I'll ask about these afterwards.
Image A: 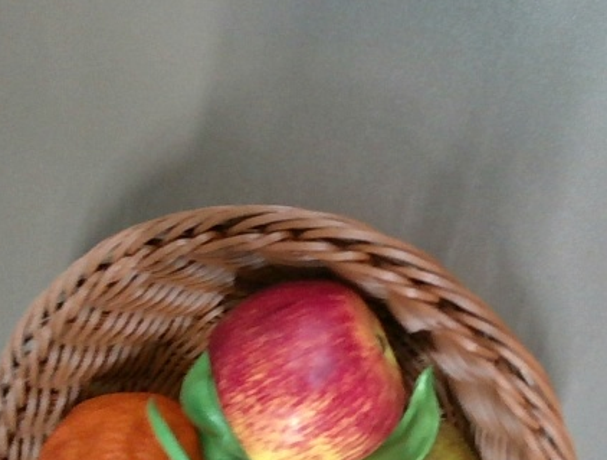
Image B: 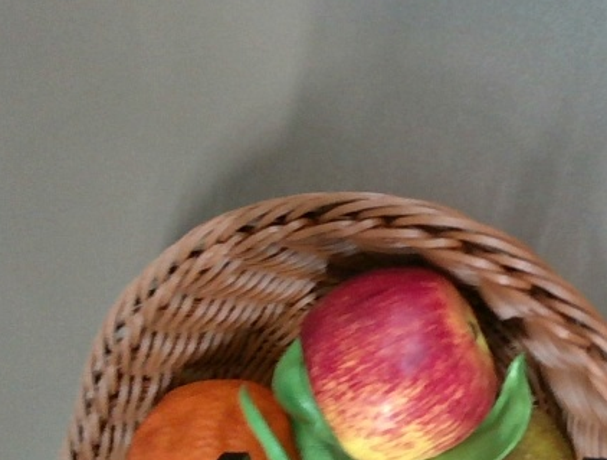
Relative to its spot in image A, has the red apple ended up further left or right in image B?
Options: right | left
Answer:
right
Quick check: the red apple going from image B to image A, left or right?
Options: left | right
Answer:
left
